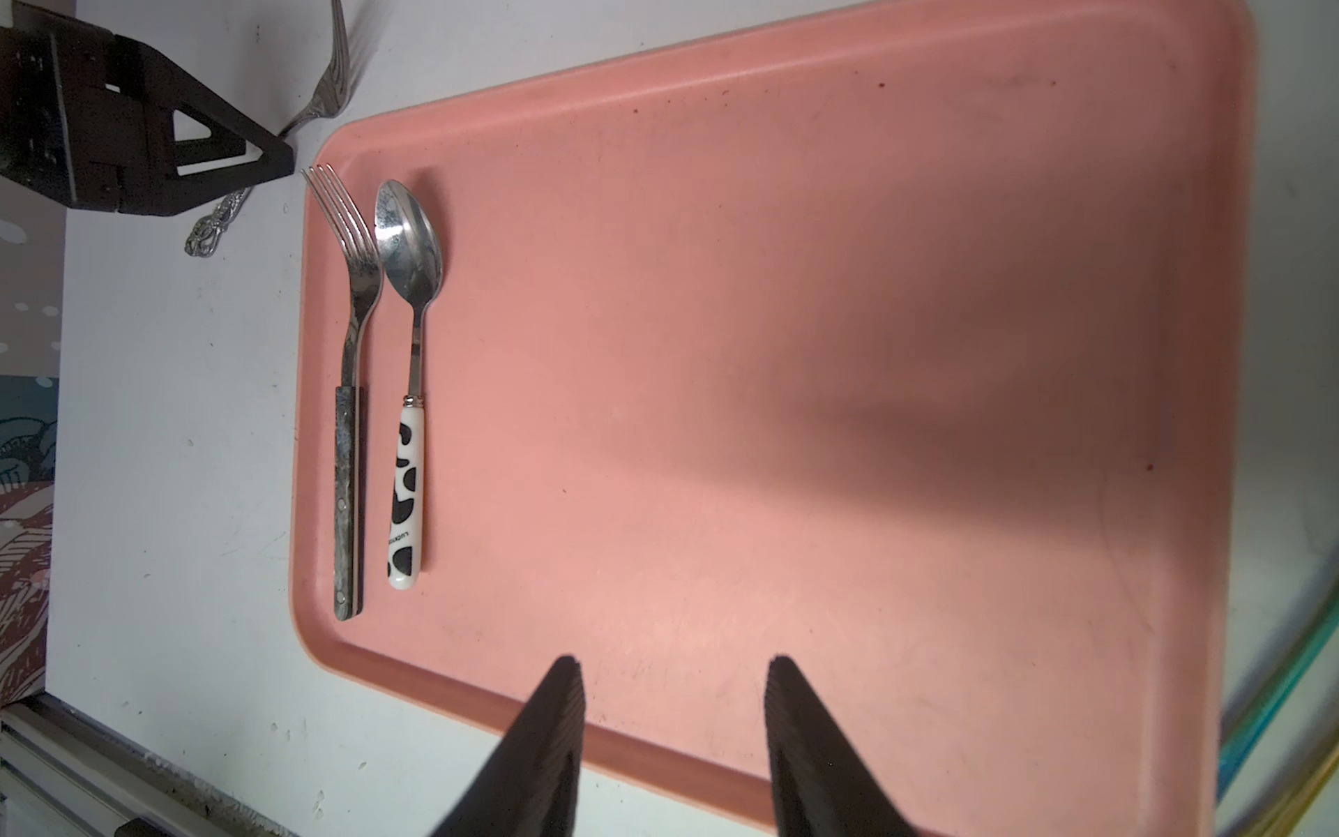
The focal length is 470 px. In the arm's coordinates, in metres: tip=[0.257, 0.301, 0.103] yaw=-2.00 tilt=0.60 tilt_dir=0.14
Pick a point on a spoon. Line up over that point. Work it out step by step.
Spoon: at (411, 254)
Going straight down, the gripper lands at: (757, 565)
Error right in the picture ≈ -0.164 m
Error up in the picture ≈ 0.127 m
Picture right, in the arm's axes = (cos(yaw), sin(yaw)) = (cos(-2.00), sin(-2.00)) = (-0.416, -0.909)
Picture up, in the arm's axes = (-sin(yaw), cos(yaw)) = (0.909, -0.416)
Move = error right · picture right + error up · picture up = -0.164 · (-0.416, -0.909) + 0.127 · (0.909, -0.416) = (0.184, 0.096) m
Goal = tip + move = (0.257, 0.301) + (0.184, 0.096) = (0.441, 0.397) m
Length of the move = √(0.184² + 0.096²) = 0.208 m
Lined up to begin with (within 0.02 m)? 0.208 ≥ 0.02, so no
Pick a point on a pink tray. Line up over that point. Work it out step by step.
Pink tray: at (798, 360)
Going straight down, the gripper lands at: (757, 565)
Error right in the picture ≈ 0.015 m
Error up in the picture ≈ 0.072 m
Picture right, in the arm's axes = (cos(yaw), sin(yaw)) = (cos(-2.00), sin(-2.00)) = (-0.416, -0.909)
Picture up, in the arm's axes = (-sin(yaw), cos(yaw)) = (0.909, -0.416)
Move = error right · picture right + error up · picture up = 0.015 · (-0.416, -0.909) + 0.072 · (0.909, -0.416) = (0.059, -0.044) m
Goal = tip + move = (0.257, 0.301) + (0.059, -0.044) = (0.316, 0.257) m
Length of the move = √(0.059² + (-0.044)²) = 0.074 m
Lined up to begin with (within 0.02 m)? 0.074 ≥ 0.02, so no
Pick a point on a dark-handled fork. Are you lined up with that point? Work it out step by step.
Dark-handled fork: at (356, 325)
Going straight down, the gripper lands at: (757, 565)
Error right in the picture ≈ -0.213 m
Error up in the picture ≈ 0.100 m
Picture right, in the arm's axes = (cos(yaw), sin(yaw)) = (cos(-2.00), sin(-2.00)) = (-0.416, -0.909)
Picture up, in the arm's axes = (-sin(yaw), cos(yaw)) = (0.909, -0.416)
Move = error right · picture right + error up · picture up = -0.213 · (-0.416, -0.909) + 0.100 · (0.909, -0.416) = (0.180, 0.152) m
Goal = tip + move = (0.257, 0.301) + (0.180, 0.152) = (0.437, 0.453) m
Length of the move = √(0.180² + 0.152²) = 0.236 m
Lined up (within 0.02 m)? 0.236 ≥ 0.02, so no
